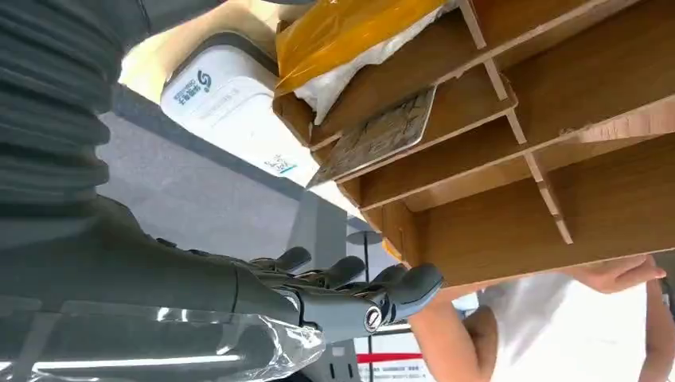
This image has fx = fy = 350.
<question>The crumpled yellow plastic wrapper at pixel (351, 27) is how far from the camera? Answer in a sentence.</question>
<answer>Its depth is about 155 mm.</answer>
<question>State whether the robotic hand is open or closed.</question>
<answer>The robotic hand is open, with its fingers extended.</answer>
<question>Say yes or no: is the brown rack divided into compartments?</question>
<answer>Yes, the brown rack is divided into compartments.</answer>
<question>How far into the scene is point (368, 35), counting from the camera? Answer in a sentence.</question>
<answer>Its depth is about 153 mm.</answer>
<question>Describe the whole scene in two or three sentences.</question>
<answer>A dark grey robotic hand reaches in from the left beside a brown wooden rack divided into compartments. A shiny yellow-orange package and a flat, card-like item are at the rack, and a white container with a printed logo is nearby. Part of a person in white clothing is visible in the background at the lower right.</answer>
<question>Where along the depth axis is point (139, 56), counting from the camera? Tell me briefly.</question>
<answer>About 228 mm.</answer>
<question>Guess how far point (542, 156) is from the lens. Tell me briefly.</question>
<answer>Roughly 211 mm from the viewpoint.</answer>
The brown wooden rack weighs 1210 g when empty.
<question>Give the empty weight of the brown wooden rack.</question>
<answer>The brown wooden rack weighs 1210 g when empty.</answer>
